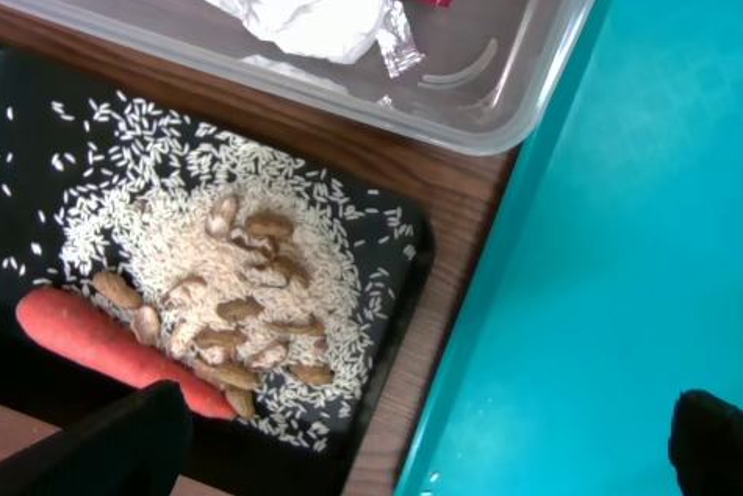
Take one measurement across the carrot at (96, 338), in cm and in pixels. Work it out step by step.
Actual size ≈ 12.5 cm
Edges: (19, 302), (226, 399)
Size in pixels = √((226 - 19)² + (399 - 302)²) = 229 px
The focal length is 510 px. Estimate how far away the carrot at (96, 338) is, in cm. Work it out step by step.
Distance = focal length · actual size / size in pixels = 510 · 12.5 / 229 = 27.8 cm
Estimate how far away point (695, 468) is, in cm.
8.7
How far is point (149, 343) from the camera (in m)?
0.292
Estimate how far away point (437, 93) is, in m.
0.251
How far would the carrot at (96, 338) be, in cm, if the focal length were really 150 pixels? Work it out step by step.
Distance = focal length · actual size / size in pixels = 150 · 12.5 / 229 = 8.2 cm
